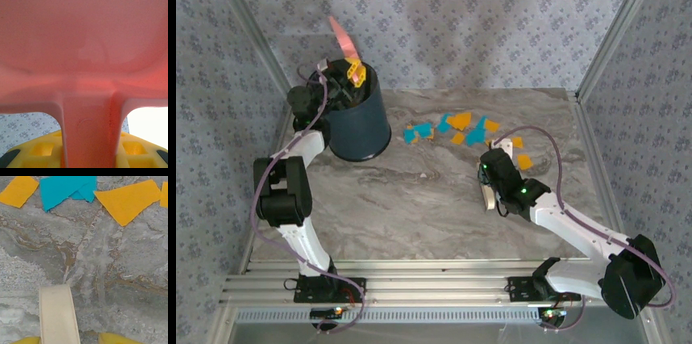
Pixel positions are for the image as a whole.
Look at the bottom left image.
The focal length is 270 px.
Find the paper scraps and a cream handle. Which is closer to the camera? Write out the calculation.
Paper scraps: at (67, 177), depth ≈ 34.4 cm
Cream handle: at (60, 335), depth ≈ 15.0 cm
Comparison: 15.0 < 34.4
Closer: cream handle
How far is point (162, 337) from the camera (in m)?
0.248
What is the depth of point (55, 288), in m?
0.181
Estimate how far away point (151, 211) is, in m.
0.313
